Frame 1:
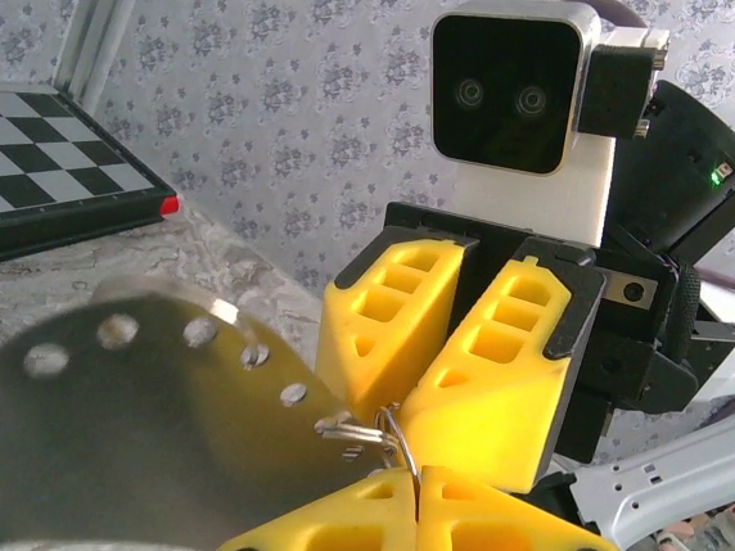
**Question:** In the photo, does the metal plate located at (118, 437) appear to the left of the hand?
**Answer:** yes

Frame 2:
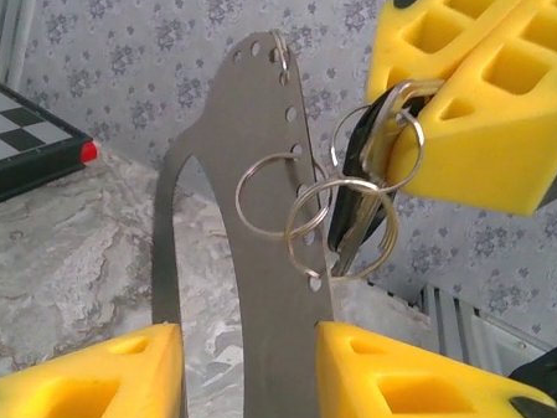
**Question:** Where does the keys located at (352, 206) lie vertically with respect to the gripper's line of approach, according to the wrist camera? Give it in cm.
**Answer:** To line the gripper up with the keys located at (352, 206) in its own frame, it must move 1.8 centimetres up.

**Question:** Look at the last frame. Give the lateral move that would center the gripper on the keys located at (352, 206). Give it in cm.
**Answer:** The lateral offset of the keys located at (352, 206) from the gripper fingertips is 2.3 centimetres right.

